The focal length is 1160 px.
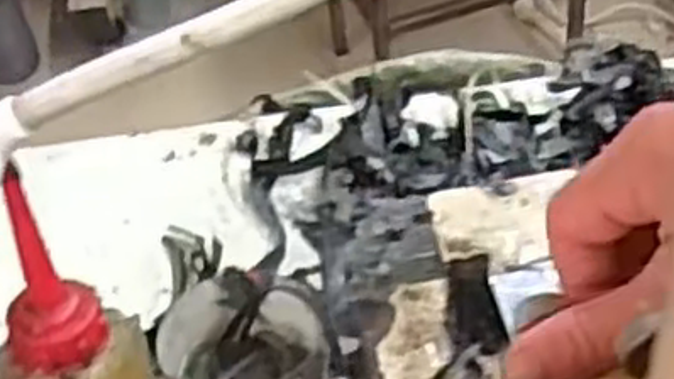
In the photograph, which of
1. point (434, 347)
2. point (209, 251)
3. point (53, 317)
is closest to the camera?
point (434, 347)

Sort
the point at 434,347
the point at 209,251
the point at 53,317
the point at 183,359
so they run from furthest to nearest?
the point at 209,251, the point at 183,359, the point at 53,317, the point at 434,347

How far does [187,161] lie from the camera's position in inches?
23.89

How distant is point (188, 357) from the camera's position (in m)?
0.49

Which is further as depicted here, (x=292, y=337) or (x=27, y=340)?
(x=292, y=337)

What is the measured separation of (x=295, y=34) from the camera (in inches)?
70.11

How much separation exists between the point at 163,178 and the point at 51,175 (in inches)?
2.30

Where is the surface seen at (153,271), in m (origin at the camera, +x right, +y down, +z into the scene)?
(-0.089, 0.040, 0.563)

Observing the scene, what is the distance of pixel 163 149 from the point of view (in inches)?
24.05

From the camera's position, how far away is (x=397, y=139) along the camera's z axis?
0.58 m

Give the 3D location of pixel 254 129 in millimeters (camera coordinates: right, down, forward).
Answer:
(-43, -31, 613)

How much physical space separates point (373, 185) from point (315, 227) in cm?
3.5

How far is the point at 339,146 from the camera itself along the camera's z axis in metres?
0.59

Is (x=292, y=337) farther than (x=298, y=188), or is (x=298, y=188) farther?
(x=298, y=188)

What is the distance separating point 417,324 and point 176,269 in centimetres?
22.1

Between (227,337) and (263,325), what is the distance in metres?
0.02

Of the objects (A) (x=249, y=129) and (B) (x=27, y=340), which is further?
(A) (x=249, y=129)

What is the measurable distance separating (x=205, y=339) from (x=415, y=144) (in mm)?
149

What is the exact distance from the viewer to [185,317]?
1.614ft

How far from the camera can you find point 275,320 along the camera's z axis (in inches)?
20.26

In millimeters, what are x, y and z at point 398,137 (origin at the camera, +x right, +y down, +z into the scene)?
(31, -26, 579)

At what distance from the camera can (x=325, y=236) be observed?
559 mm
